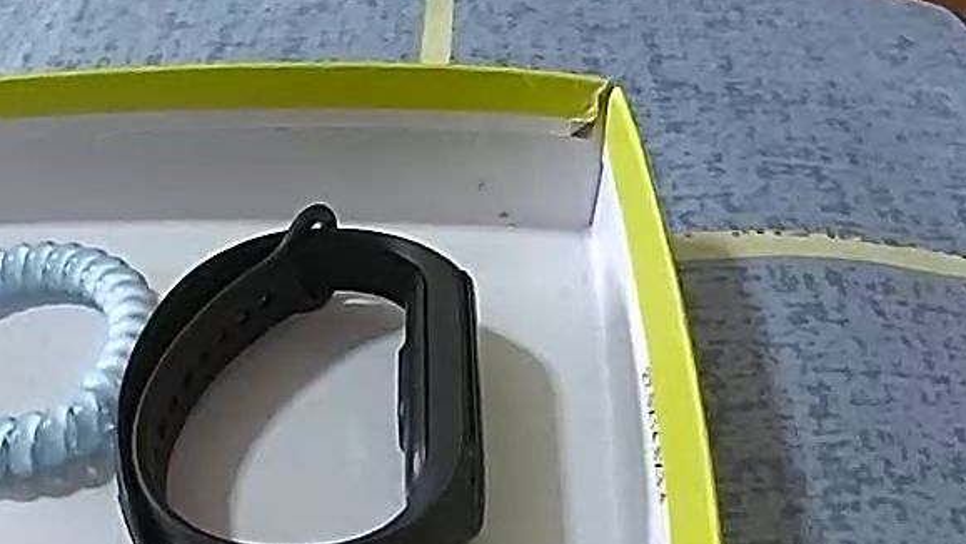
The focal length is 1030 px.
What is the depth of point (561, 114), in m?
0.172
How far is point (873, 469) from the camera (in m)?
0.148
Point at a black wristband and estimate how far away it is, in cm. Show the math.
Position in the image: (229, 302)
Opposite edges: (117, 413), (480, 393)
Apparent size = sqrt((480 - 117)**2 + (413 - 393)**2) = 364 px
Real size ~ 5.2 cm
Distance from the camera = focal length * real size / apparent size = 1030 * 5.2 / 364 = 14.7 cm
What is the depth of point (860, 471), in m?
0.148
